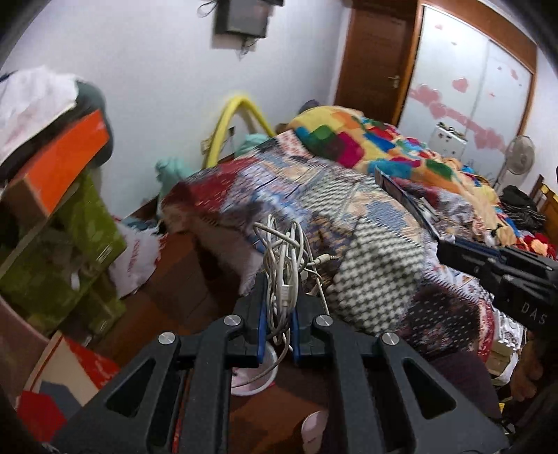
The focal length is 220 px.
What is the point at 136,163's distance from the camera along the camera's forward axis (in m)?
0.868

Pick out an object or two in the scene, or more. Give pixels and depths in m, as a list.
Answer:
- bed [366,217]: 0.521 m

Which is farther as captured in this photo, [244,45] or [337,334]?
[244,45]

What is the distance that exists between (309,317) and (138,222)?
3.642 feet

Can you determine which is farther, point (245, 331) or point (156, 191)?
point (156, 191)

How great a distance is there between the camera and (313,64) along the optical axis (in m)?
1.859

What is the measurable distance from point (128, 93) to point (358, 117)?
119.8 centimetres

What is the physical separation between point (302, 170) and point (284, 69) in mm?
1477

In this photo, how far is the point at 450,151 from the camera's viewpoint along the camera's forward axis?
1448mm

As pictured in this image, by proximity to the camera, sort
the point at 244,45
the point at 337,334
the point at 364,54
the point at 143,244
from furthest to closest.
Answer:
the point at 364,54 → the point at 244,45 → the point at 143,244 → the point at 337,334

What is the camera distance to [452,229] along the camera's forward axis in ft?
1.718

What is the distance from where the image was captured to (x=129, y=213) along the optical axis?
944mm

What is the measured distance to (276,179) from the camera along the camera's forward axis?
53.2cm

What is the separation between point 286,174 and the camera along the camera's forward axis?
1.899ft

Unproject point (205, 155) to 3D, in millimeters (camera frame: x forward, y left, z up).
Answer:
(1293, 481, 449)

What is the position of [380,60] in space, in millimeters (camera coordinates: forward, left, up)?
(1968, -1344, 2176)

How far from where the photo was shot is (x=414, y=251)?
44.3 centimetres

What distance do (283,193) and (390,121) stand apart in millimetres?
2777
